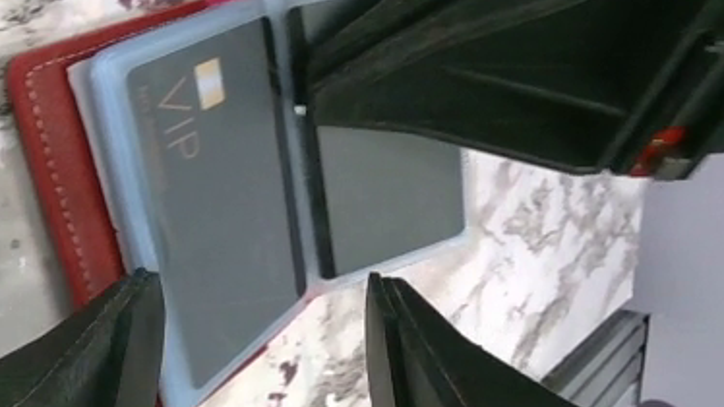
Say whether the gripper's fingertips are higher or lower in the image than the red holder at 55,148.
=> In the image, the gripper's fingertips appear lower than the red holder at 55,148.
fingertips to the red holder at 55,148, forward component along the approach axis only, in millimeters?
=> 27 mm forward.
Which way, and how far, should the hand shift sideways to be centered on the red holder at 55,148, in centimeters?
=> Maybe 4.3 cm left.
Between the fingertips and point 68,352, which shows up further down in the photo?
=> In the photo, point 68,352 appears further down.
